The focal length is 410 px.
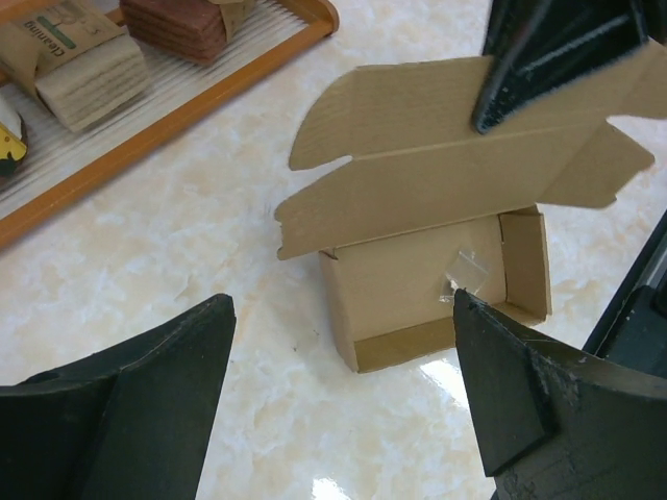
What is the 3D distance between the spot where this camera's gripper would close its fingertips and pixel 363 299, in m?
0.208

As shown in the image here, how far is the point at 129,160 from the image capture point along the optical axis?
0.396 metres

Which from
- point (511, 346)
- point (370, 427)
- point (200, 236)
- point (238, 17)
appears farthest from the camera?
point (238, 17)

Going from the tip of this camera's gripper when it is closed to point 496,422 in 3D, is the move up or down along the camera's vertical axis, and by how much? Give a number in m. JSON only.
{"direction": "down", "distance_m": 0.026}

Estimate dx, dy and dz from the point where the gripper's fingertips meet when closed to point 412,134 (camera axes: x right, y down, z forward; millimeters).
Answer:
(38, -81, 68)

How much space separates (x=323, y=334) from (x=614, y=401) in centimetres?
31.4

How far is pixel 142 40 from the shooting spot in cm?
45.2

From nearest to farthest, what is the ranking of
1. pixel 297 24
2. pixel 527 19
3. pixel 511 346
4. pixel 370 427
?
pixel 511 346
pixel 527 19
pixel 370 427
pixel 297 24

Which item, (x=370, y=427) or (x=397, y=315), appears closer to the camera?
(x=370, y=427)

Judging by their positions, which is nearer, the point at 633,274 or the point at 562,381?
the point at 562,381

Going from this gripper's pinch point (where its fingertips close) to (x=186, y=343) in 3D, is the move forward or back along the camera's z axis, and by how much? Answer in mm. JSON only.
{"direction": "back", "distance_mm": 45}

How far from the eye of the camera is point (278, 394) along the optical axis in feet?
1.112

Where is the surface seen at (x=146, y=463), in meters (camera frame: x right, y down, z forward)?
(-0.040, 0.044, 0.084)

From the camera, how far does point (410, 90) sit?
7.61 inches

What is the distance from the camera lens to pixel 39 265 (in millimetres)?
363

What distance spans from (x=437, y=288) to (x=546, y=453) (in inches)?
11.69

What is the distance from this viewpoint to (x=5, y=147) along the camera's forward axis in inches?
14.17

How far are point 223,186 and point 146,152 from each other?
0.271 ft

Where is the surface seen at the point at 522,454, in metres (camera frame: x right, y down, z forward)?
(0.041, 0.046, 0.090)

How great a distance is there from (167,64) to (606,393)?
53.3 cm

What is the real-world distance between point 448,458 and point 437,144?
0.256 m

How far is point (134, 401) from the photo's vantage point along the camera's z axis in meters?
0.079

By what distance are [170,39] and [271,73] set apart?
0.115m

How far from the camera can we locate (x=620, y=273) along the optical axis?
0.425 meters

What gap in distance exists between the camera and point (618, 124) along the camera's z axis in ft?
1.709

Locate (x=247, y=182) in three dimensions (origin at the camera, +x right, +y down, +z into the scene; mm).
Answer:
(-95, -70, 422)

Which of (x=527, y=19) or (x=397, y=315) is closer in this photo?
(x=527, y=19)
